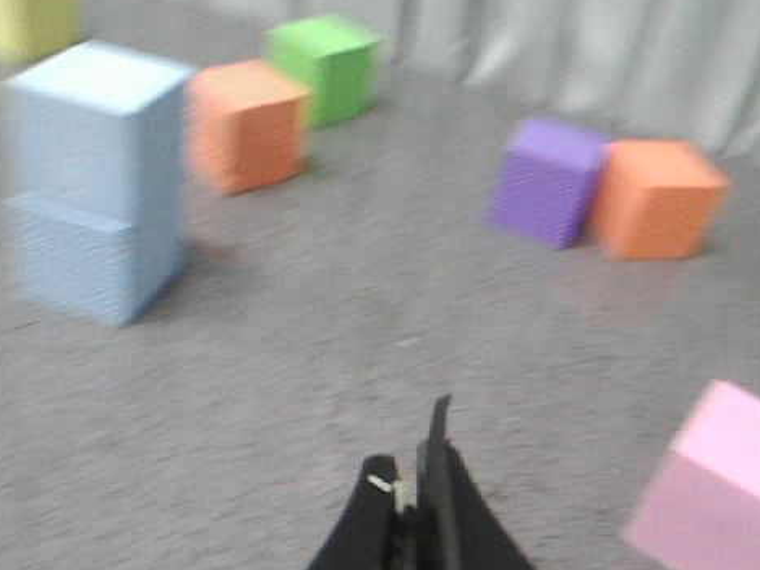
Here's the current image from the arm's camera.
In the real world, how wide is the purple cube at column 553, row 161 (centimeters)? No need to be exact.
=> Something like 6 centimeters.
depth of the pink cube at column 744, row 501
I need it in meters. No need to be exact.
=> Somewhere near 0.31 meters.
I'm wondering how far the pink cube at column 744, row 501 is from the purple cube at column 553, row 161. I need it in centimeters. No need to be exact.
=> Around 27 centimeters.
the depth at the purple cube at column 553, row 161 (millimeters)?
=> Roughly 525 millimeters.
